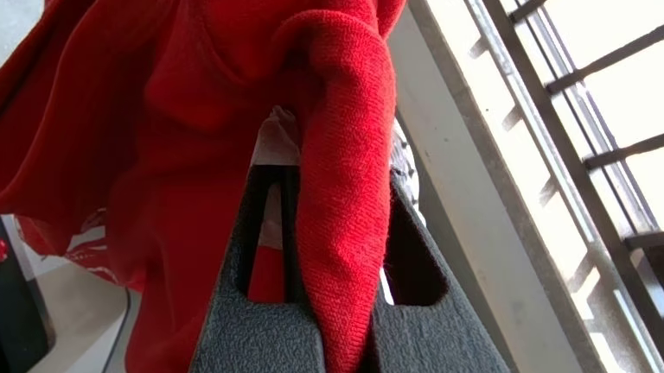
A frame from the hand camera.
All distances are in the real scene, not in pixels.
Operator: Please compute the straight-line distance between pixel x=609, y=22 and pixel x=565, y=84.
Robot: roughly 4.4 inches
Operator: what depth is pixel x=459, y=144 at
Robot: roughly 39.4 inches
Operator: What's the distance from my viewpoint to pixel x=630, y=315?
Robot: roughly 36.1 inches
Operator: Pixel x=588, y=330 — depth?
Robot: roughly 35.2 inches
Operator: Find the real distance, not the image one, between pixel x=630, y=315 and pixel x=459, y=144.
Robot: roughly 14.3 inches
